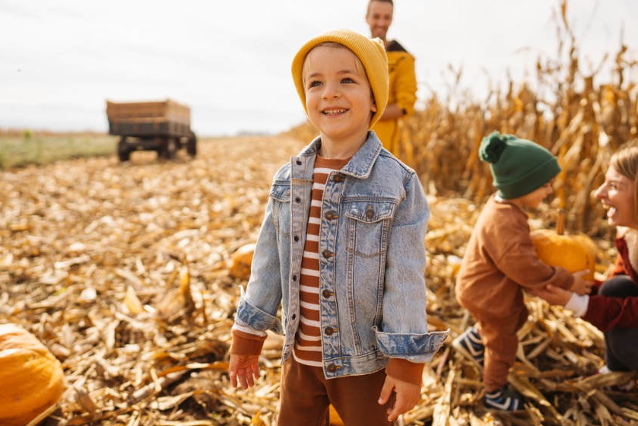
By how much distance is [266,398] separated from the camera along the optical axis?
7.53 ft

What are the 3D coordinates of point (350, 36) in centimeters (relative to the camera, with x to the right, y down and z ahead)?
(9, -51, 126)

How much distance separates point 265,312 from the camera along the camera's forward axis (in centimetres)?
151

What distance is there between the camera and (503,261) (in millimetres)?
2063

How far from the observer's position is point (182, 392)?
2420 millimetres

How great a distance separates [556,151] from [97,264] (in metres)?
4.67

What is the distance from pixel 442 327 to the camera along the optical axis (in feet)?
9.31

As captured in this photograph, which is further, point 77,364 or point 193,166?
point 193,166

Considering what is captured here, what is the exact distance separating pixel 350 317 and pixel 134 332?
218 centimetres

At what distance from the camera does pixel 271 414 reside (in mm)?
2173

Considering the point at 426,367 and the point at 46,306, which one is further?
the point at 46,306

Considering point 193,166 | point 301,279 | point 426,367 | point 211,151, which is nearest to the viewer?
point 301,279

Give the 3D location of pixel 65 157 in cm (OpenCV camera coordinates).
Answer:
(-777, -172, 1383)

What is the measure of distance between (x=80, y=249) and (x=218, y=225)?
1.42 m

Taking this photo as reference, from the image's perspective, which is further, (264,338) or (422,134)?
(422,134)

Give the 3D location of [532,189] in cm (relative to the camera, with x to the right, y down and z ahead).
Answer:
(106, -12, 213)

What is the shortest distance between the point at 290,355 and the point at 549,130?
4.42 metres

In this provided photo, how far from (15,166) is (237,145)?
13.6m

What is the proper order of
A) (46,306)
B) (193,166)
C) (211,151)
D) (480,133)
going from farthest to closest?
(211,151) > (193,166) > (480,133) > (46,306)

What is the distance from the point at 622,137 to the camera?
12.6 ft

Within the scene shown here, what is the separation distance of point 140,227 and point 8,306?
2.09 meters

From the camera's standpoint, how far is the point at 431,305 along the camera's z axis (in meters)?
3.17

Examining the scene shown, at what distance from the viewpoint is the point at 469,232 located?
432 cm
